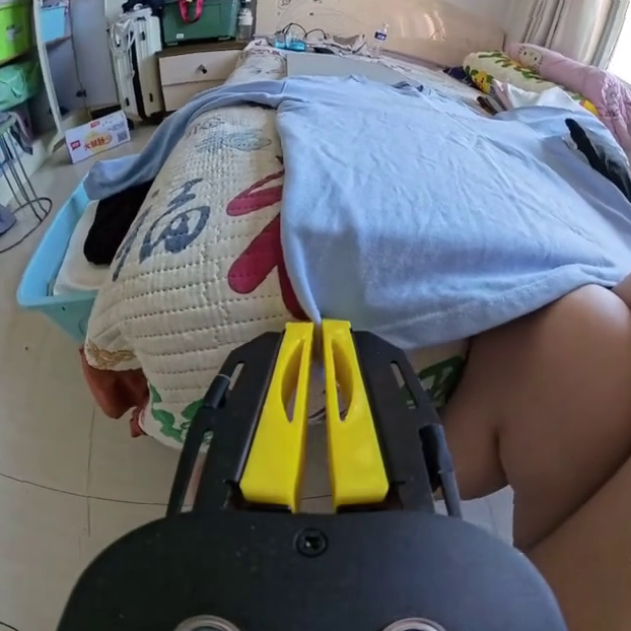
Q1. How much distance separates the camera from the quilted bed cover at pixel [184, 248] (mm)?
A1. ~183 millimetres.

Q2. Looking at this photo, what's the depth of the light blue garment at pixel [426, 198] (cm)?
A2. ~21 centimetres.

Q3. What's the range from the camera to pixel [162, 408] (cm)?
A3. ~21 centimetres.

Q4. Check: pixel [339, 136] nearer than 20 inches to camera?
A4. Yes.

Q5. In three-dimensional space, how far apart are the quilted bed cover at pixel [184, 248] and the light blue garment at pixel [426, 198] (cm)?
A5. ~19 centimetres.

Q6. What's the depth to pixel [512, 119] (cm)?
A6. ~53 centimetres.

